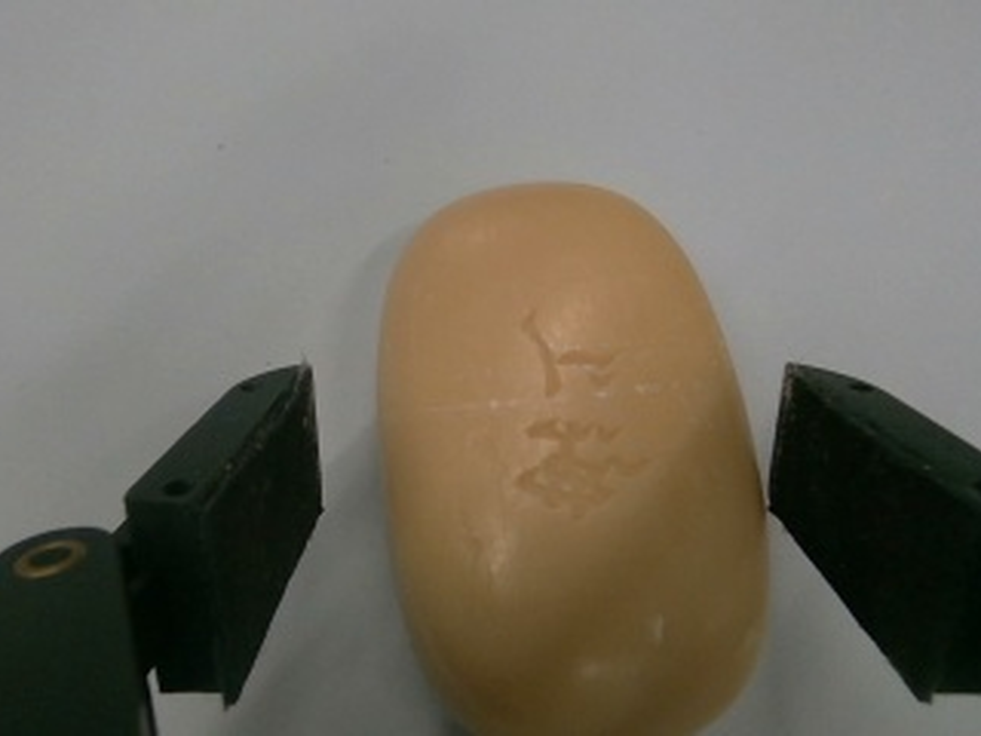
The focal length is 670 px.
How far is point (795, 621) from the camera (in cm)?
11.1
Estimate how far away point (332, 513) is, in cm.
11.7
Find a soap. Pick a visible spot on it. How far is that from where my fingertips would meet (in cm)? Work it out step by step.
Where the fingertips would meet: pixel (532, 412), depth: about 11.4 cm
Soap: pixel (571, 473), depth: about 9.5 cm
Forward = object depth - fingertip depth = 9.5 - 11.4 = -1.9 cm
Right of the fingertips: about 0.4 cm
Down from the fingertips: about 0.8 cm
Total distance = sqrt(forward^2 + right^2 + down^2) = sqrt((-1.9)^2 + 0.4^2 + 0.8^2) = 2.1 cm
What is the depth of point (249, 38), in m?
0.156
